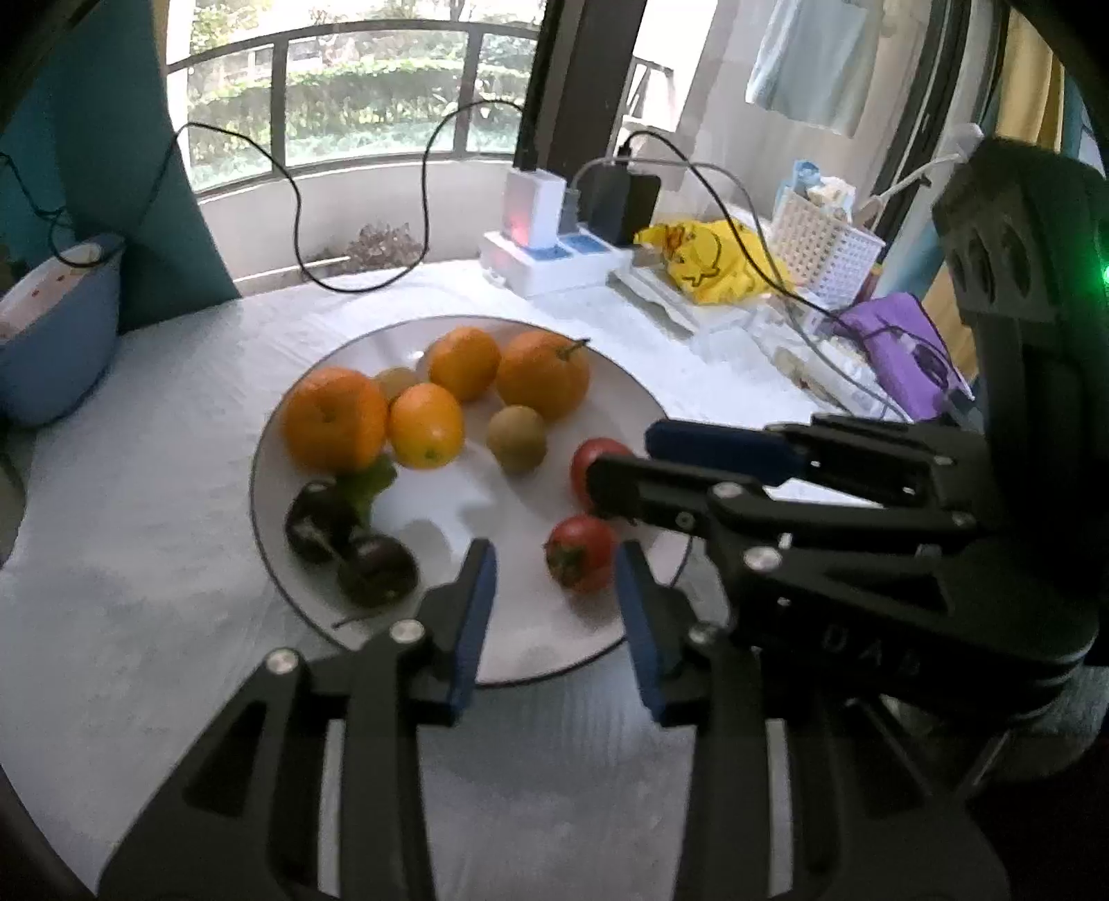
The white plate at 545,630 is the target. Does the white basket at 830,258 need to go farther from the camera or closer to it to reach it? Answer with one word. Closer.
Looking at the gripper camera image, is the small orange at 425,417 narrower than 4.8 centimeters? Yes.
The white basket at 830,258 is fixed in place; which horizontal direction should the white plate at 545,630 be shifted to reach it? Right.
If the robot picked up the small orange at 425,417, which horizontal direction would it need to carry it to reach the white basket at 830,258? Right.
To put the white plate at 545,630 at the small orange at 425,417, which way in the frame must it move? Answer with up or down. Up.
